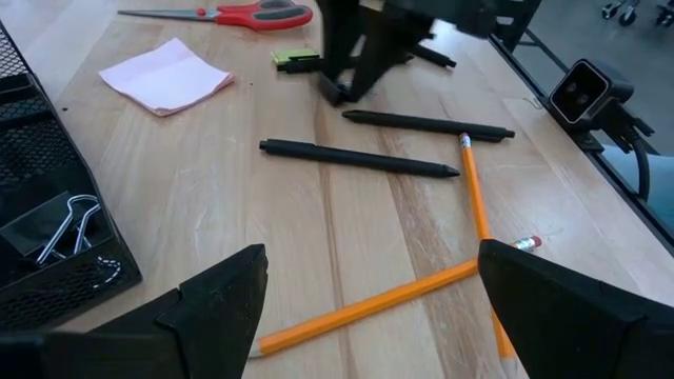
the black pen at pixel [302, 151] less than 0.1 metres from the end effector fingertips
no
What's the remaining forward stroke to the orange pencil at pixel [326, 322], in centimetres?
3.6 centimetres
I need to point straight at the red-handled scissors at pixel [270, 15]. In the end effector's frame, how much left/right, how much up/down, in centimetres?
8.5 centimetres to the left / 11.0 centimetres up
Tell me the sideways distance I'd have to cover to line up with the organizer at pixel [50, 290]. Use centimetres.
12.8 centimetres to the left
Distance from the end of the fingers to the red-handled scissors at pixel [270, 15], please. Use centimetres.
33.5 centimetres
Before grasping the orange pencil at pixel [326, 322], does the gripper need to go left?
yes
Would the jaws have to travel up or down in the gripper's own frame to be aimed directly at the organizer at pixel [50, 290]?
down
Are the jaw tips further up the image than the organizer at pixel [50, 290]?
yes
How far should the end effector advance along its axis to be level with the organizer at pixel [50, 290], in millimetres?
18 millimetres
